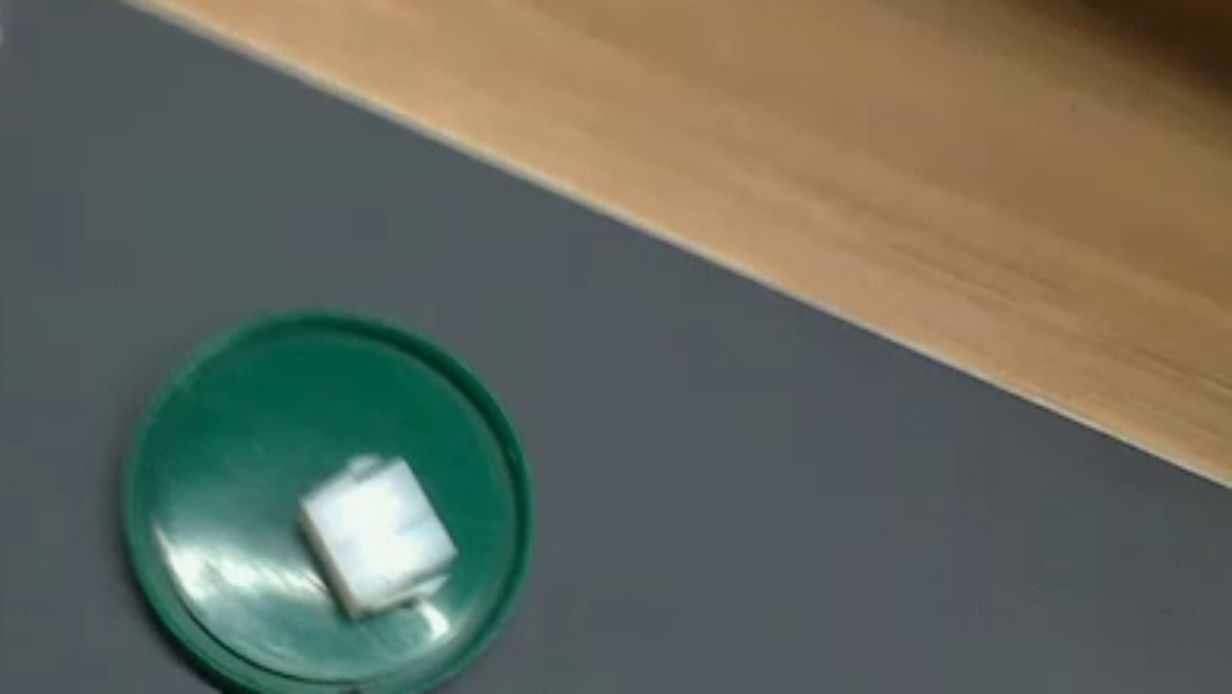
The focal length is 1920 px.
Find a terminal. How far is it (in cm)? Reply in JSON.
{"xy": [378, 533], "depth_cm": 40.7}
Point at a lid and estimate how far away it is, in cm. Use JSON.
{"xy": [216, 502], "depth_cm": 41.1}
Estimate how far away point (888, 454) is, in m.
0.450
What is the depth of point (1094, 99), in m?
0.520
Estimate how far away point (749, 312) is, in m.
0.464
